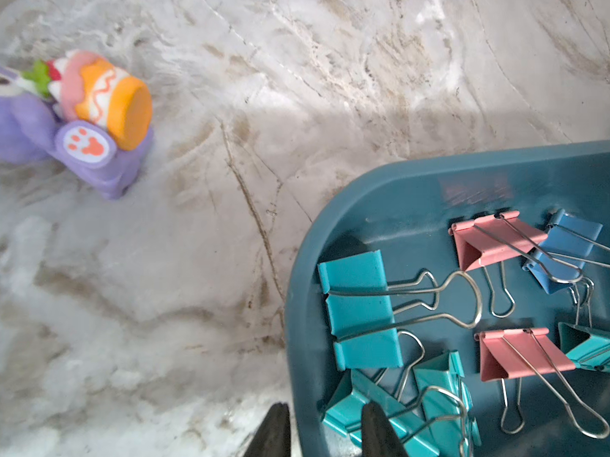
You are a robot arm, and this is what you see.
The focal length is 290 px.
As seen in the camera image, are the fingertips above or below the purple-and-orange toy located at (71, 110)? The fingertips appear below the purple-and-orange toy located at (71, 110) in the camera image.
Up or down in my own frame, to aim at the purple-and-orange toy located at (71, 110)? Nudge it up.
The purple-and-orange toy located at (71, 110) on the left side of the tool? Yes
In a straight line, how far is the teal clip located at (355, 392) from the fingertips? Close to 35 mm.
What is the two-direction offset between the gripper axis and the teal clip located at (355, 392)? Go 12 mm right and 21 mm down.
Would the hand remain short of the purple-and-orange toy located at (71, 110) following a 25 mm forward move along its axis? Yes
